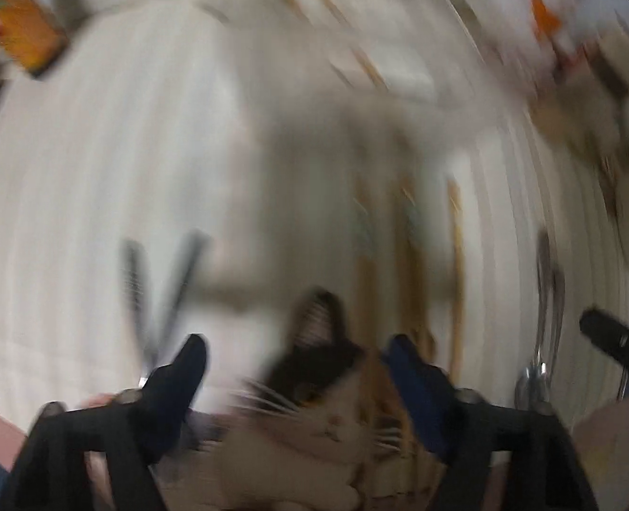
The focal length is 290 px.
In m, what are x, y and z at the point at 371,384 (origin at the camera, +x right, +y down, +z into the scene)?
(0.035, 0.078, 0.163)

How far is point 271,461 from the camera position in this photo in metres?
0.149

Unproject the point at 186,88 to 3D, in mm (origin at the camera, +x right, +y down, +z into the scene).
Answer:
(-96, -129, 182)

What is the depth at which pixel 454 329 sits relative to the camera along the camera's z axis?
0.174 meters

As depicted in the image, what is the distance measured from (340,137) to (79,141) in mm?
209

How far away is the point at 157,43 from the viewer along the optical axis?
18.7 centimetres

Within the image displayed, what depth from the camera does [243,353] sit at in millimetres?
159

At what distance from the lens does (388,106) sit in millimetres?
193

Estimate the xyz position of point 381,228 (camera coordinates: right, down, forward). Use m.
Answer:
(0.041, -0.017, 0.178)

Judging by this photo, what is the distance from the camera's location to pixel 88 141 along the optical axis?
0.168 meters

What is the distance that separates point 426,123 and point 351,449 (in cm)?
23.4

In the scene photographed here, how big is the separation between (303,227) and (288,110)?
8.5cm

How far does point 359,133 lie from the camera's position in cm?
18.7

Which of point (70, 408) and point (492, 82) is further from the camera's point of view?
point (492, 82)

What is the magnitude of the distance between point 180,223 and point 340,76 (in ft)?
0.519

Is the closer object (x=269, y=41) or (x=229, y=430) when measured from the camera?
(x=229, y=430)

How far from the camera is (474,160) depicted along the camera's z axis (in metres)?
0.194

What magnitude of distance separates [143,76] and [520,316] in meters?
0.361

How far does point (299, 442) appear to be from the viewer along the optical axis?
6.02 inches

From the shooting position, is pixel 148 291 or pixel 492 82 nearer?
pixel 148 291

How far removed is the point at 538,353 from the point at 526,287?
0.194ft
